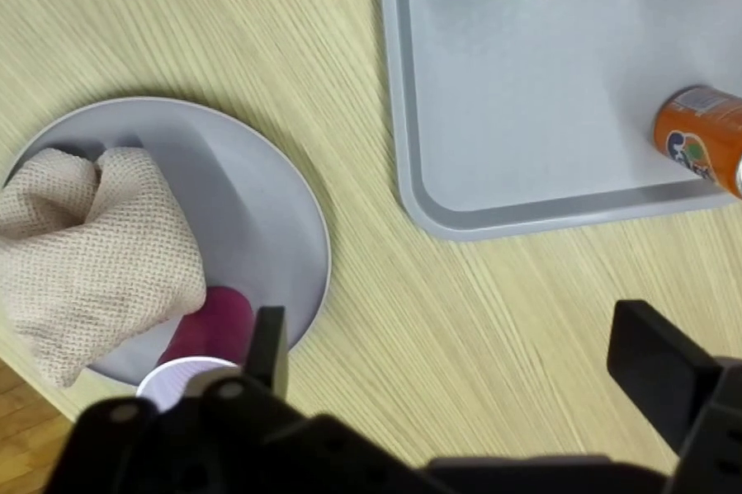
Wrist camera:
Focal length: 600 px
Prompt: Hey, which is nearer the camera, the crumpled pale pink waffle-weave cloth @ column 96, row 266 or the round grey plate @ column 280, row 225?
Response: The crumpled pale pink waffle-weave cloth is nearer.

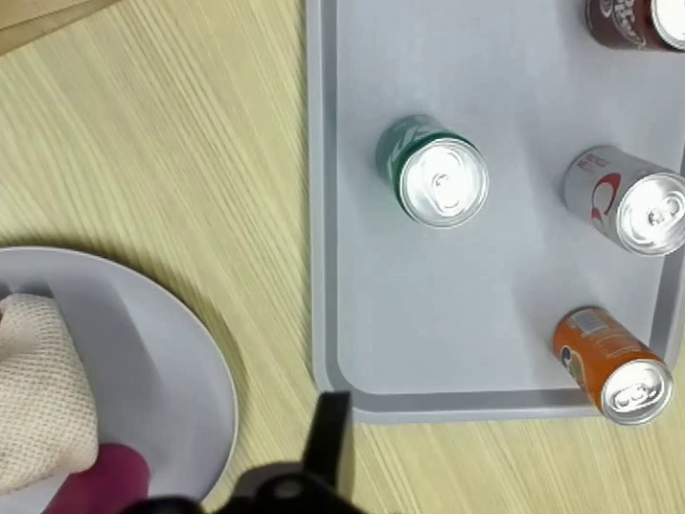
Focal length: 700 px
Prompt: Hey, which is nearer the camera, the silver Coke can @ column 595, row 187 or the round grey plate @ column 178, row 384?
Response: The silver Coke can is nearer.

